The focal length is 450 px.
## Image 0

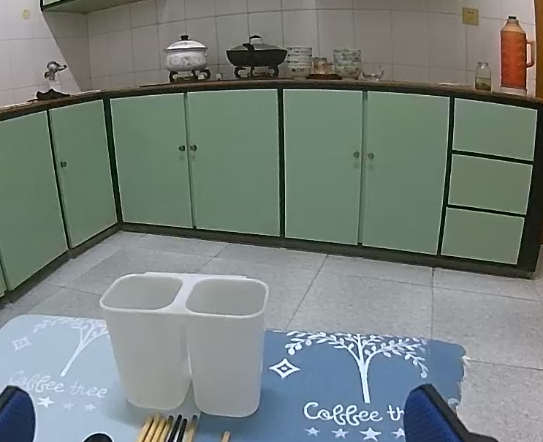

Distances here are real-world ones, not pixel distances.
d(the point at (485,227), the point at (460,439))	1.91 m
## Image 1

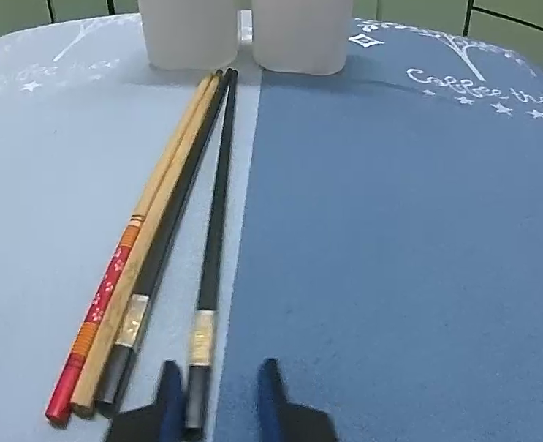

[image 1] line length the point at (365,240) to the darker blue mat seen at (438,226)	0.04 m
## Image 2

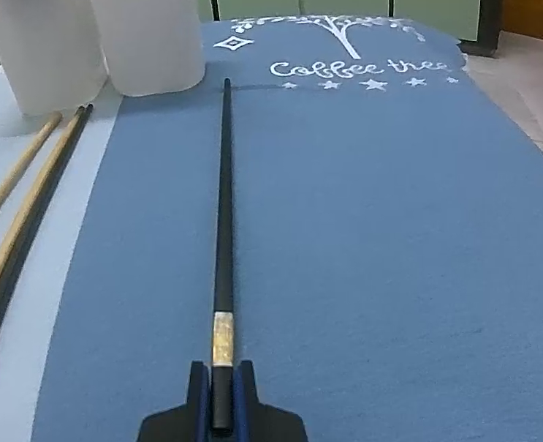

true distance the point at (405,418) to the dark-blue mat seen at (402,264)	0.06 m
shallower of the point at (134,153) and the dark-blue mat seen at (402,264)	The dark-blue mat seen at (402,264)
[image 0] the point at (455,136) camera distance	1.71 m
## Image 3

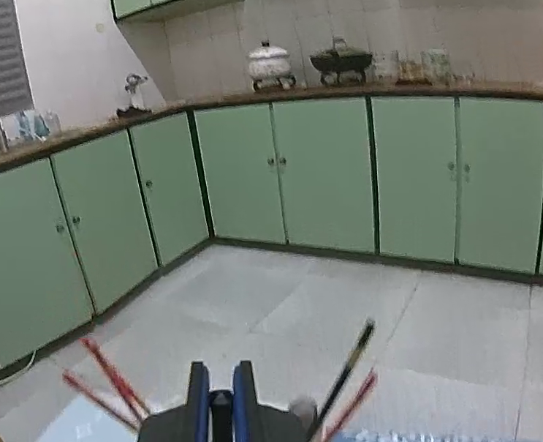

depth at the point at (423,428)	1.07 m
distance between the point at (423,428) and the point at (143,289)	1.43 m
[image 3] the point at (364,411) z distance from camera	1.16 m
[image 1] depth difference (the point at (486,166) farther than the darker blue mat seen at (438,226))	0.04 m
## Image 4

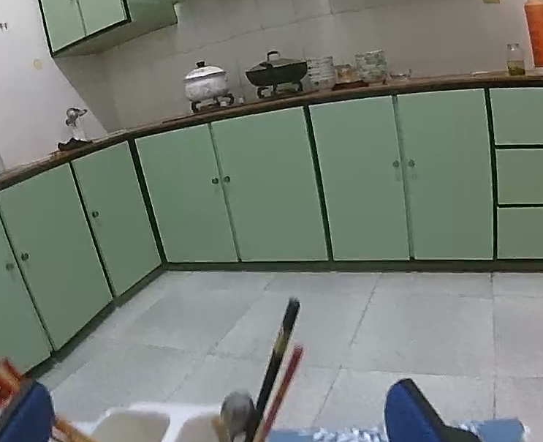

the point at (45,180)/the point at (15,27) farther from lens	The point at (15,27)
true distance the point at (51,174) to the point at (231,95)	0.99 m
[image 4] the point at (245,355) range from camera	1.50 m
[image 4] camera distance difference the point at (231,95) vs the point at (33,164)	0.57 m
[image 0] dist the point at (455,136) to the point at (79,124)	1.71 m
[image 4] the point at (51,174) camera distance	1.70 m
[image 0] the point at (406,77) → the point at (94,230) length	1.80 m
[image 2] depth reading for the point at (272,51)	0.33 m
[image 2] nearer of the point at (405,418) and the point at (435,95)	The point at (405,418)
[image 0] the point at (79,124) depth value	2.01 m
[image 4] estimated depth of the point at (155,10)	2.22 m
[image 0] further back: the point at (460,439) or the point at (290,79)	The point at (290,79)
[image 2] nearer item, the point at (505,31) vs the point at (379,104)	The point at (379,104)
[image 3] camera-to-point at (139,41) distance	2.57 m
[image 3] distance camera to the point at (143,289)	2.03 m
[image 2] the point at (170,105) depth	0.27 m
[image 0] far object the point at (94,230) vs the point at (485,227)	The point at (94,230)
